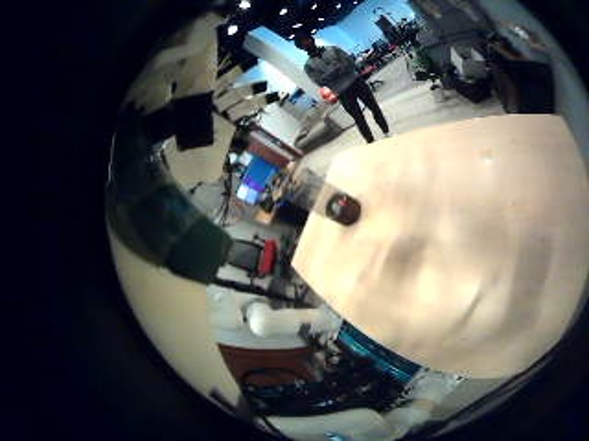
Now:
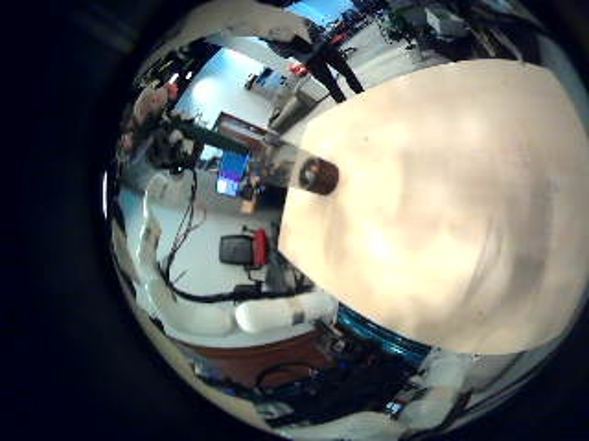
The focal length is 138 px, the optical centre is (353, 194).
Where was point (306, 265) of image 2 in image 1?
[318, 284]
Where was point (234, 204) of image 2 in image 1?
[250, 212]
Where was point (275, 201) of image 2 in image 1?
[289, 216]
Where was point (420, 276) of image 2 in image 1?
[420, 305]
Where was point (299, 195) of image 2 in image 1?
[321, 221]
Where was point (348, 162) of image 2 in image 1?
[370, 199]
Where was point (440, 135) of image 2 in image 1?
[451, 188]
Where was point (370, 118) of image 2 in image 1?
[394, 163]
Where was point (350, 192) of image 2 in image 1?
[368, 226]
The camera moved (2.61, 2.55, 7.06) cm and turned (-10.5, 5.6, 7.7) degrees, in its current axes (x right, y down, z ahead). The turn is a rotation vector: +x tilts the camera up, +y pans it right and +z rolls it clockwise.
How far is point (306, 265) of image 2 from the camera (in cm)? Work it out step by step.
In image 1: (318, 284)
Lens distortion: too large to triangulate
Estimated depth ≈ 47.2 cm
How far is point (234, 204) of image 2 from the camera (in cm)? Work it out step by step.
In image 1: (250, 212)
Lens distortion: too large to triangulate
Estimated depth ≈ 191.5 cm
